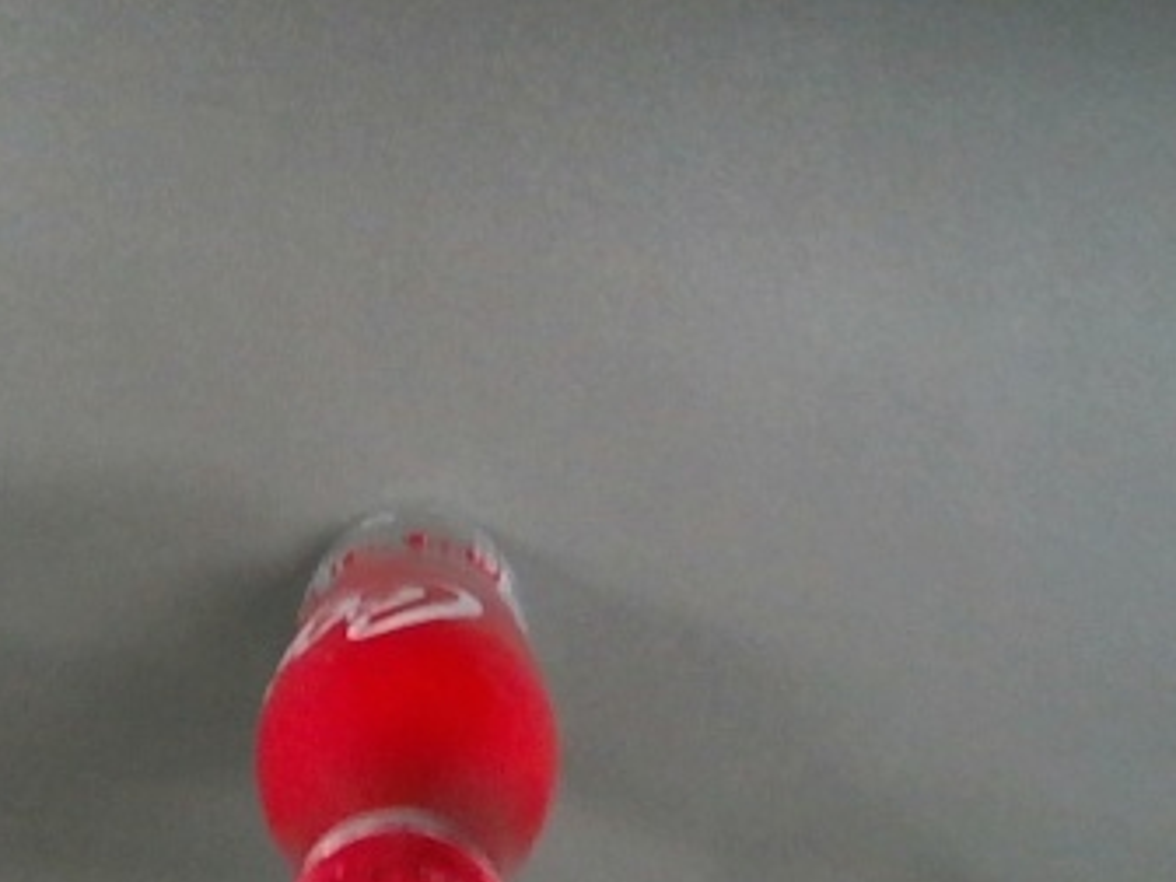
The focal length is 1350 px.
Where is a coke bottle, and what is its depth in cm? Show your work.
Location: (407, 750)
Edges: (260, 782), (545, 818)
Size in pixels = sqrt((545 - 260)^2 + (818 - 782)^2) = 287 px
Actual size ≈ 4.5 cm
Depth = focal length * actual size / size in pixels = 1350 * 4.5 / 287 = 21.2 cm
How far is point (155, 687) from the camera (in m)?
0.333
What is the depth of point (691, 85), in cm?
30.9
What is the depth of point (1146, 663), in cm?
33.2
